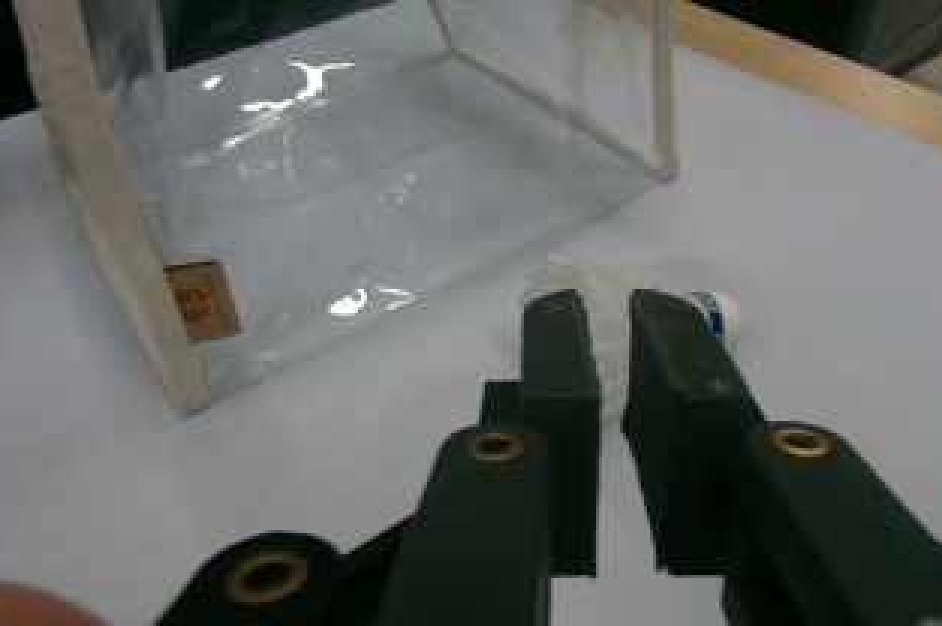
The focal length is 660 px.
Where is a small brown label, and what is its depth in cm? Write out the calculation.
Pixel: (197, 305)
Endpoints: (180, 308), (228, 291)
Apparent size = √((228 - 180)² + (308 - 291)²) = 51 px
Physical size ≈ 1.7 cm
Depth = focal length · physical size / apparent size = 660 · 1.7 / 51 = 22.0 cm
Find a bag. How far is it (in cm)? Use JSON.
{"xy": [341, 136], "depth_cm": 37.3}
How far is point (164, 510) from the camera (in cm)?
21.9
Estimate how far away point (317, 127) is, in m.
0.382
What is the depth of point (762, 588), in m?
0.072
